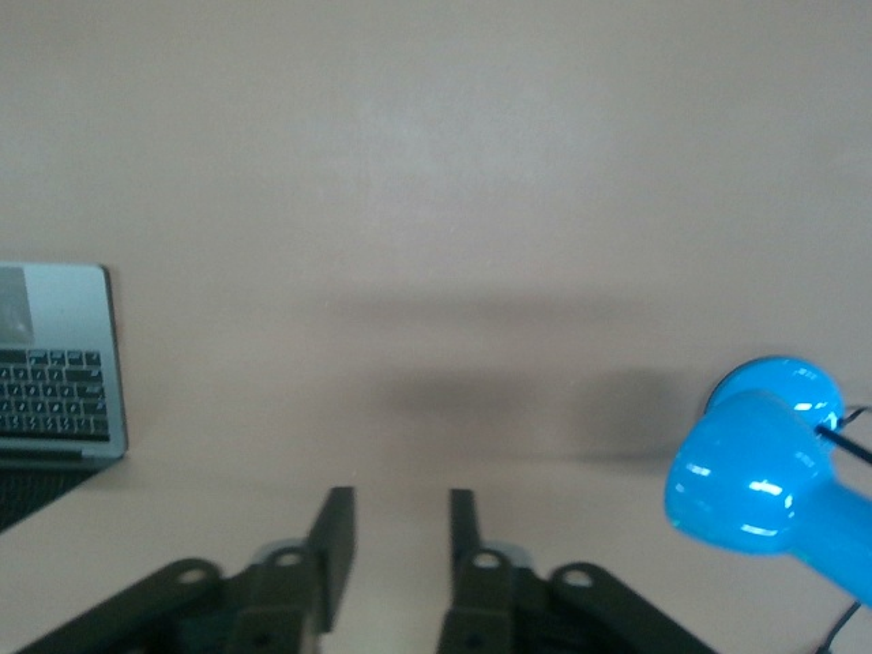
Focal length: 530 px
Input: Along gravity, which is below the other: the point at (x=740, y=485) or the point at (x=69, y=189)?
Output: the point at (x=69, y=189)
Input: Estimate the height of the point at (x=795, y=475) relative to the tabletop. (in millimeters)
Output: 238 mm
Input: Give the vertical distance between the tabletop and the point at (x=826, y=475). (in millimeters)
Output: 239 mm
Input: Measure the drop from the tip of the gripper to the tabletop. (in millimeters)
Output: 385 mm
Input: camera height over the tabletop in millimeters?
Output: 532 mm
